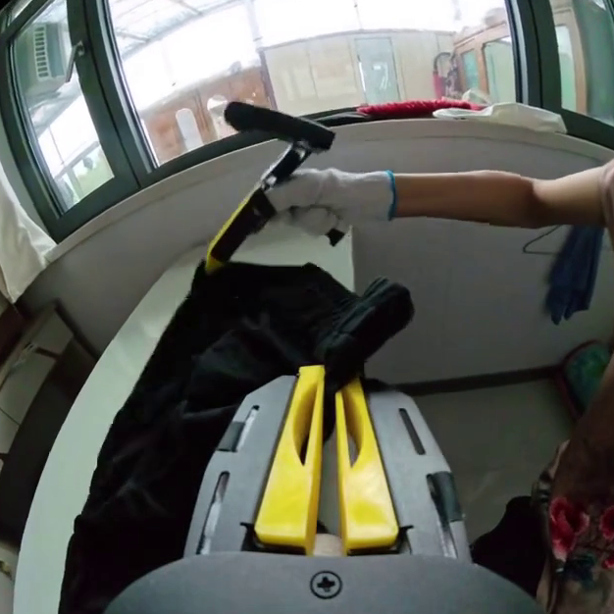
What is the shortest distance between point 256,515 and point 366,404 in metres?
0.06

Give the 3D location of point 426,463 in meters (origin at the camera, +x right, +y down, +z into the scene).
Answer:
(0.035, 0.044, 0.066)

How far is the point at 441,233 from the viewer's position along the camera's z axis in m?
0.73

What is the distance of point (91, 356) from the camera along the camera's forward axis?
3.724 feet

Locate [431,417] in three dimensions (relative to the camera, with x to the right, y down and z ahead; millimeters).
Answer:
(566, 486, 1091)

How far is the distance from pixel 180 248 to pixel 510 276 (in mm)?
1045

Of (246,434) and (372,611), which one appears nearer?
(372,611)

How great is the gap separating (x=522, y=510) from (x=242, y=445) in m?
0.54

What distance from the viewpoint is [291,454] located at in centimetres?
7.4

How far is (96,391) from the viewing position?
37.5 centimetres

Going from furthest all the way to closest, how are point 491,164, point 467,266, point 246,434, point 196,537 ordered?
point 467,266, point 491,164, point 246,434, point 196,537

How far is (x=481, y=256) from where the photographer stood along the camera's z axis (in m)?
0.75

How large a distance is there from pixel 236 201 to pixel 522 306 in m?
1.00

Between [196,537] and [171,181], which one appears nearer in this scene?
[196,537]

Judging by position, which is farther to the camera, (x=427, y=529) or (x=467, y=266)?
(x=467, y=266)

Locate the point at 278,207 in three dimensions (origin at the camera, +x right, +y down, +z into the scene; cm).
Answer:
(-3.0, -10.1, 27.5)

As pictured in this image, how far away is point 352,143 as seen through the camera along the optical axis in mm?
579

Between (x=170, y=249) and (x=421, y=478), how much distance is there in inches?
35.14

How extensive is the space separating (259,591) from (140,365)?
44.9 cm

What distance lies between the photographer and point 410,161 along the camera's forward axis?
22.84 inches

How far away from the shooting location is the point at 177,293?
1.829ft

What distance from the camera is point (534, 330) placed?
87.0cm

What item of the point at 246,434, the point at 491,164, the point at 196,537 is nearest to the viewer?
the point at 196,537
